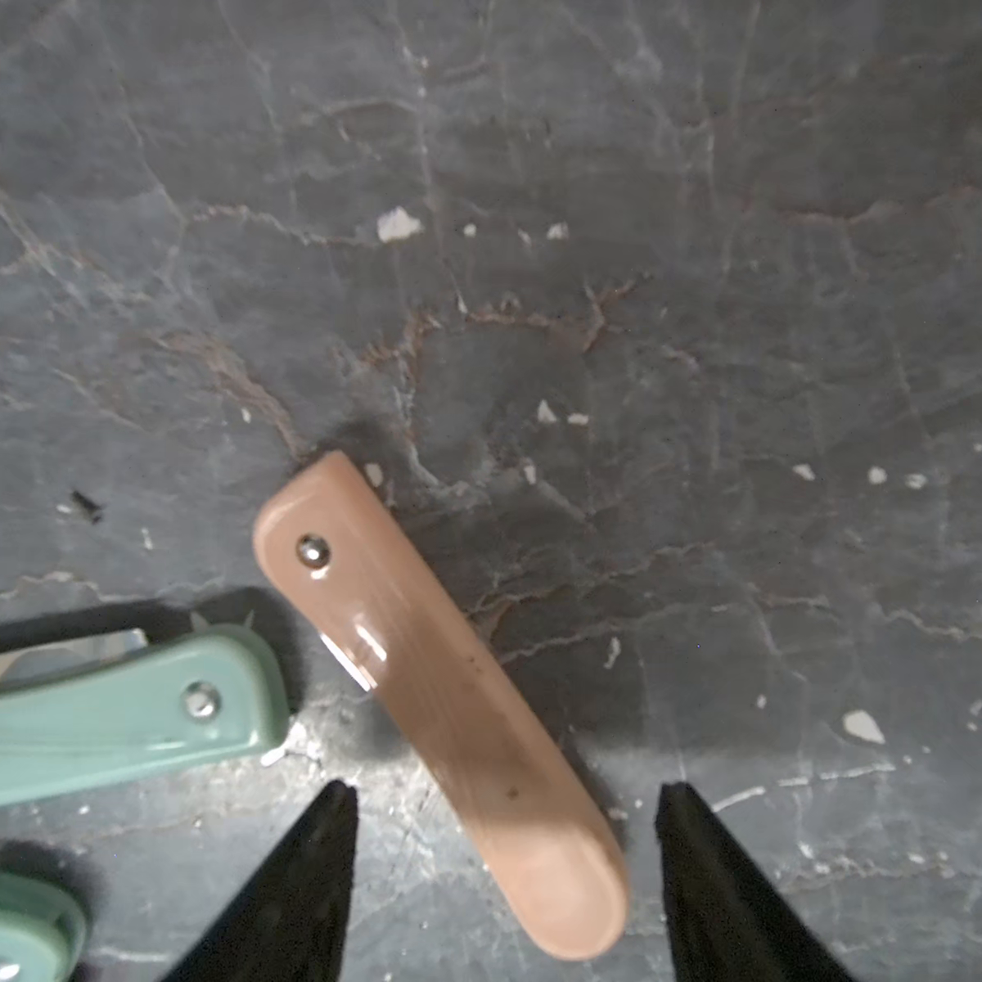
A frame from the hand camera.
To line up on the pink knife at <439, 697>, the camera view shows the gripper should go up.
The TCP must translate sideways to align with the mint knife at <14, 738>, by 86 millimeters left.
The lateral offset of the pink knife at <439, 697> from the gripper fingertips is 14 millimeters left.
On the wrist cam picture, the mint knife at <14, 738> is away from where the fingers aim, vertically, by 11 millimeters up.
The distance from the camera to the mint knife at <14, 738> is 93 millimeters.
